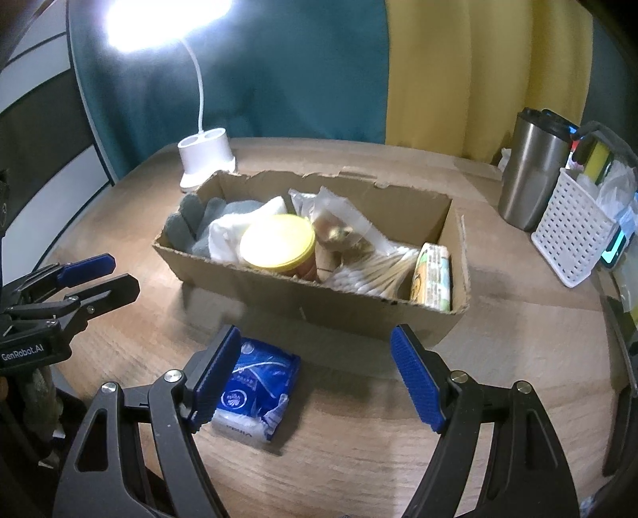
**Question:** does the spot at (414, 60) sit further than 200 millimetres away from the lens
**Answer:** Yes

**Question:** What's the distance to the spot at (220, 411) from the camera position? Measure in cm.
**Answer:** 14.3

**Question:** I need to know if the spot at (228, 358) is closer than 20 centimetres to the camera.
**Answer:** Yes

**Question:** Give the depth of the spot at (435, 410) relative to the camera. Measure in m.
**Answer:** 0.062

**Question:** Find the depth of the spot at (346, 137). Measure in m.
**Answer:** 0.470

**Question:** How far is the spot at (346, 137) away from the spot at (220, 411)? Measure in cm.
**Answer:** 51.1

